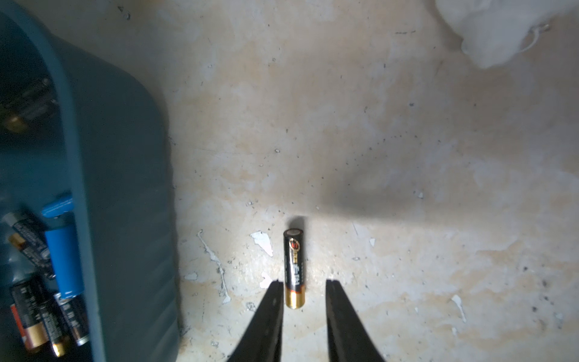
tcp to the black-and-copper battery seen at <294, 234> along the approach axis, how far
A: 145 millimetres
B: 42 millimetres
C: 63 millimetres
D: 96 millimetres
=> B
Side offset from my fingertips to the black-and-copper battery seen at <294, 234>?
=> left 5 millimetres
